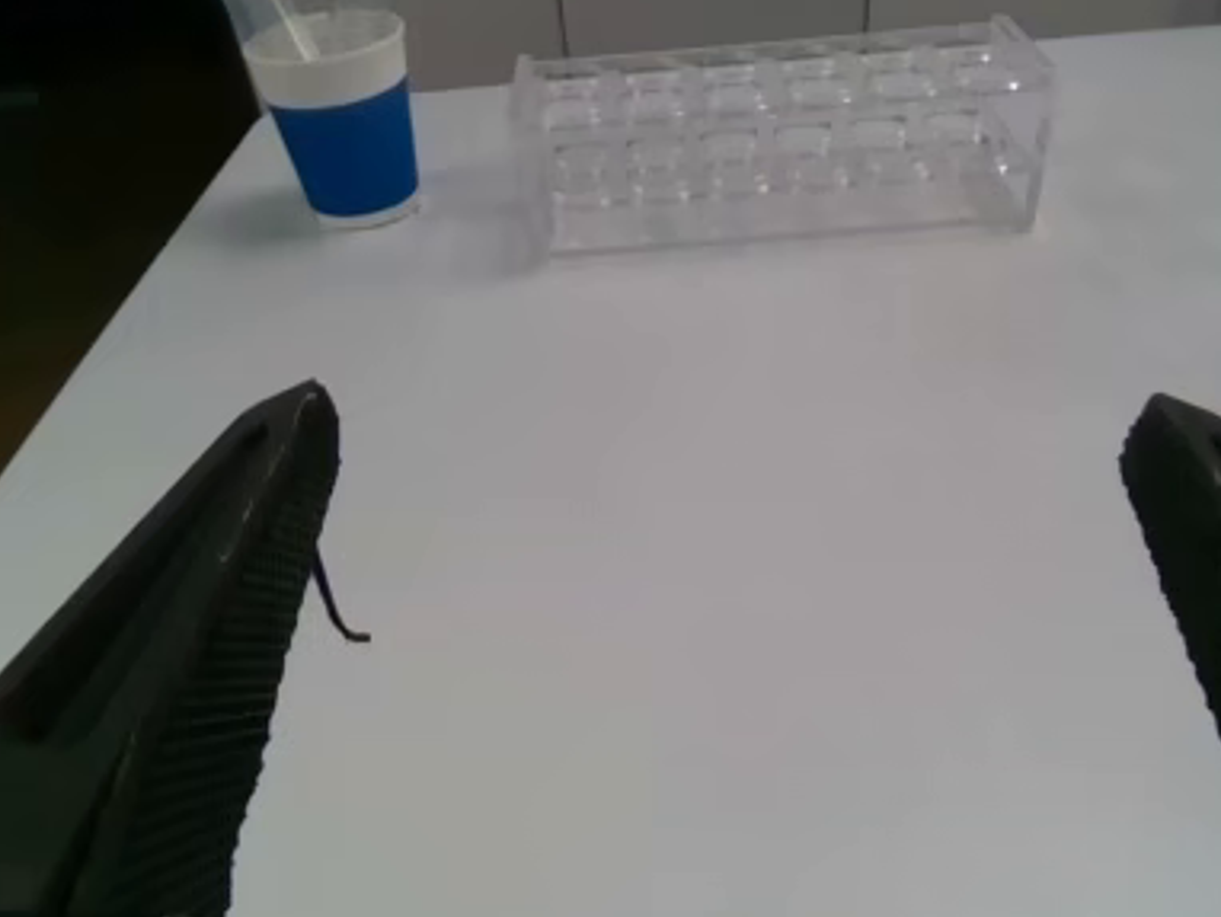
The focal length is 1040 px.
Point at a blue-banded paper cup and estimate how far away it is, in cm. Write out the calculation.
Position in the image: (337, 97)
Opposite edges: (321, 13), (341, 226)
Span in the image = sqrt((341 - 321)^2 + (226 - 13)^2) = 214 px
Real span: about 10.8 cm
Depth = focal length * real span / span in the image = 1040 * 10.8 / 214 = 52.5 cm
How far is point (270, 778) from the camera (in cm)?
29.1
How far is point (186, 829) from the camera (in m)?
0.078
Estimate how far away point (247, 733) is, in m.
0.089
